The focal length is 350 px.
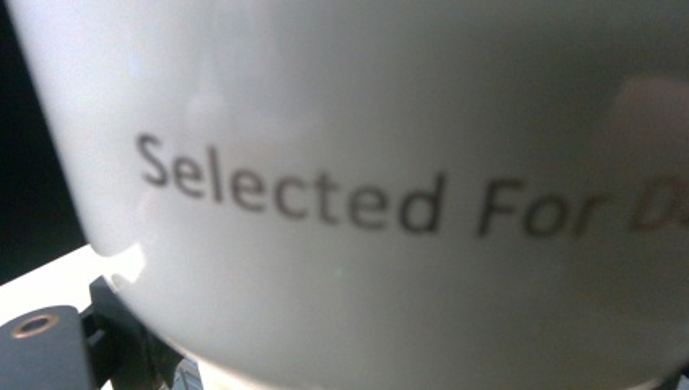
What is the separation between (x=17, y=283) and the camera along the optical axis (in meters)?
0.440

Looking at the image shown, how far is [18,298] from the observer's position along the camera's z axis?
0.416m

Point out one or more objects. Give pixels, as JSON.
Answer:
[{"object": "white cup", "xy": [390, 203]}]
